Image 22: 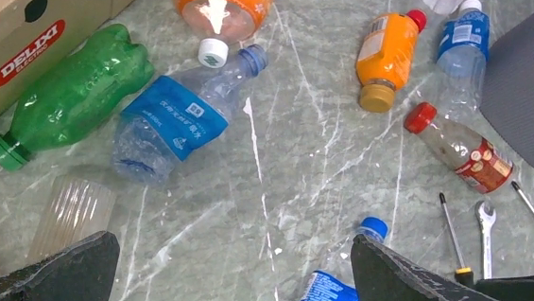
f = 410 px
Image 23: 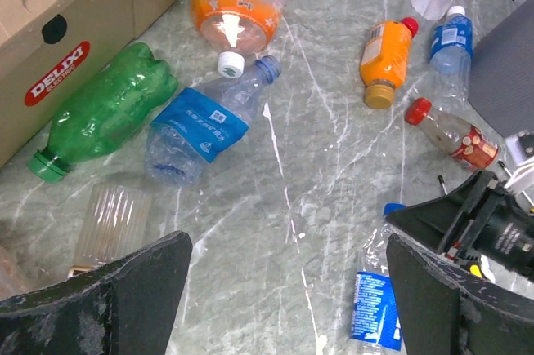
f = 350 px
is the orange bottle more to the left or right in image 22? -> right
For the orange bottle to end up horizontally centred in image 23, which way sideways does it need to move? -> left
